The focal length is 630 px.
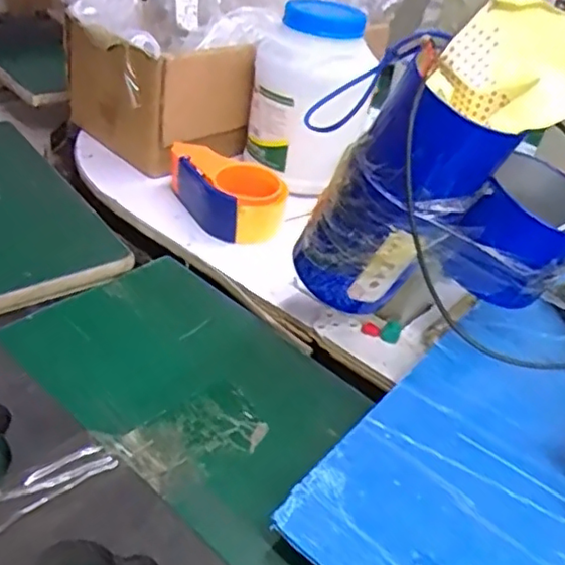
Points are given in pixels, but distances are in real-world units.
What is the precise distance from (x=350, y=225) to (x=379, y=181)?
0.147ft

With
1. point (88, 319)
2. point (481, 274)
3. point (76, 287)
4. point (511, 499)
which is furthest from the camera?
point (76, 287)

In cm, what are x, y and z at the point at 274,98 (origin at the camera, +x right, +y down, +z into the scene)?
(-1.0, -21.7, 73.4)

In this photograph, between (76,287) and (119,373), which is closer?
(119,373)

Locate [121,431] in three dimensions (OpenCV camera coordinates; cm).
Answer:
(-12.3, 11.3, 47.7)

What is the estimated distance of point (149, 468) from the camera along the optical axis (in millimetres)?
451

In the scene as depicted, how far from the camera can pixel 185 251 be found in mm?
672

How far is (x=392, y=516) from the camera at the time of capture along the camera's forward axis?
0.409 meters

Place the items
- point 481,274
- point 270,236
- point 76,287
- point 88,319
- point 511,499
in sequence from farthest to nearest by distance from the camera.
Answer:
point 270,236 → point 76,287 → point 88,319 → point 481,274 → point 511,499

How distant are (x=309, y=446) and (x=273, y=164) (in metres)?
0.402

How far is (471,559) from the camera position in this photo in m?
0.392

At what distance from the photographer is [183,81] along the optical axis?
0.687m

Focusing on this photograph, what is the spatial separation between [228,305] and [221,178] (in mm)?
162

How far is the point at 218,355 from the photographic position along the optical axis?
554 mm

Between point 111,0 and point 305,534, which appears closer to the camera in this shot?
point 305,534

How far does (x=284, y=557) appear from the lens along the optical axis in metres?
0.419

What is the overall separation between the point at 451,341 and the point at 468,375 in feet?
0.143

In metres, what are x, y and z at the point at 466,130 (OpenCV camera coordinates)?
(0.121, -0.100, 0.418)

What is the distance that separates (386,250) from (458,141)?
0.325 feet

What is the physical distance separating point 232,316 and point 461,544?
27.7 centimetres

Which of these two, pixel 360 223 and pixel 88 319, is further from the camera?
pixel 88 319

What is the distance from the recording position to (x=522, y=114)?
1.371 ft

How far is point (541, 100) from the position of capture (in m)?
0.412
